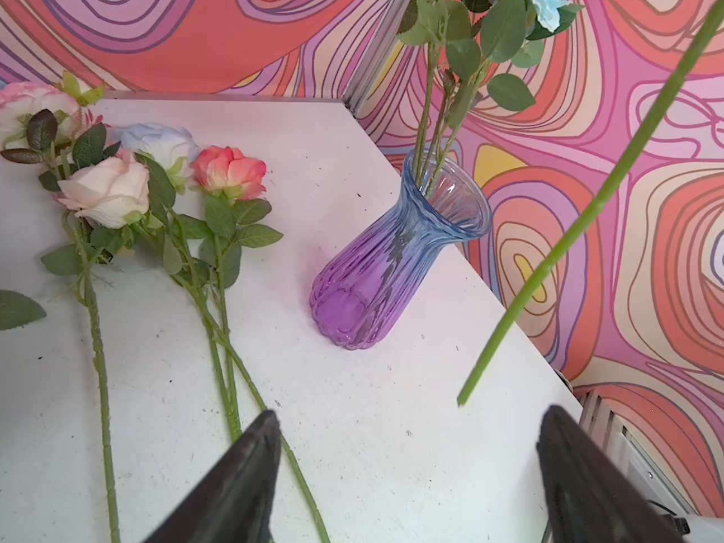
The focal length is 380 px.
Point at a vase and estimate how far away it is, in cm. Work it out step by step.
Location: (365, 286)
Edges: (335, 343), (464, 170)
Size in the image = √((464 − 335)² + (343 − 170)²) = 216 px
Real size ≈ 22.6 cm
Distance = focal length × real size / size in the image = 380 × 22.6 / 216 = 39.8 cm
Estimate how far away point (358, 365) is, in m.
0.437
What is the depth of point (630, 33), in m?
0.541
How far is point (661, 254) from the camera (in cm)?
57.1
